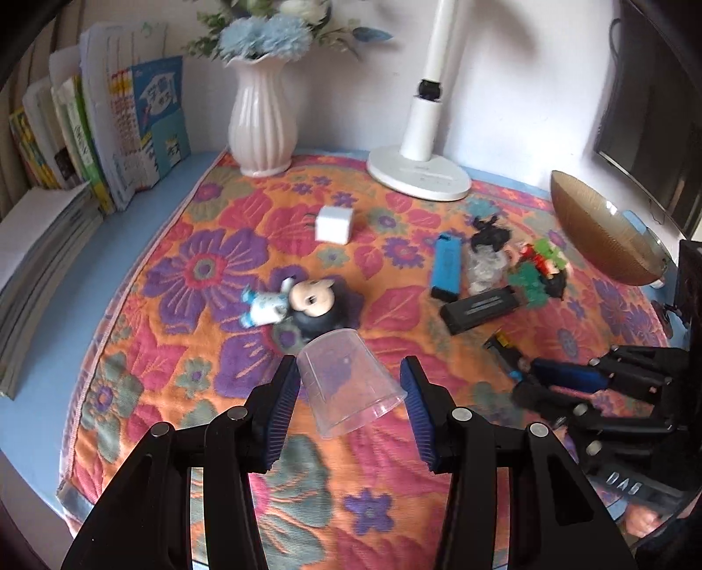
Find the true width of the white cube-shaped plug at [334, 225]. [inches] Approx. 1.3 inches.
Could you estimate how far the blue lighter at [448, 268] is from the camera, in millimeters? Approx. 222 millimeters.
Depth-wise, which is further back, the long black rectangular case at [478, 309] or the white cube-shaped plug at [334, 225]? The white cube-shaped plug.
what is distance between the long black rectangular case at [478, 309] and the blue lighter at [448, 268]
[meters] Approx. 0.047 meters.
